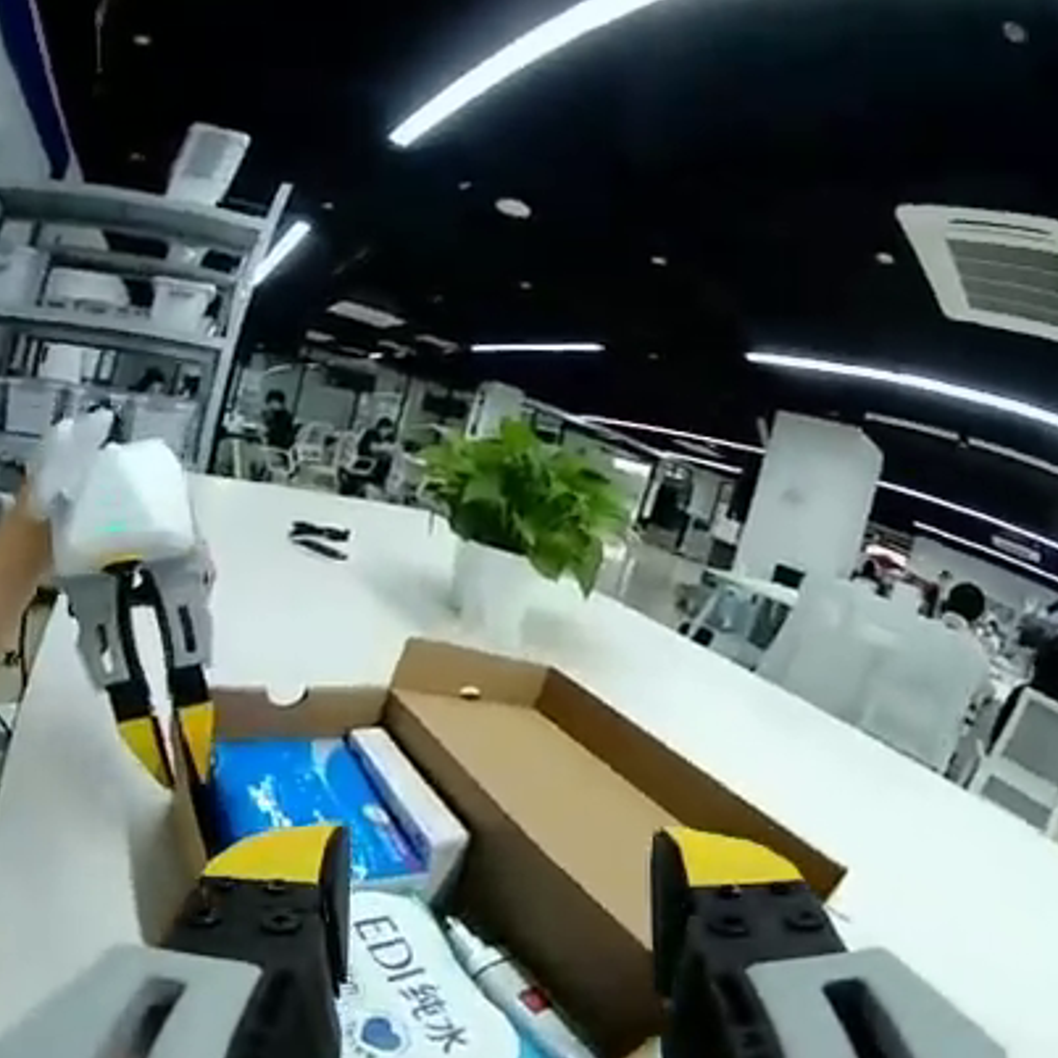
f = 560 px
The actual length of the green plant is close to 32.0 cm.
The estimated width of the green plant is 18.5 cm.
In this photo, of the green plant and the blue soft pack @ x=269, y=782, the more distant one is the green plant.
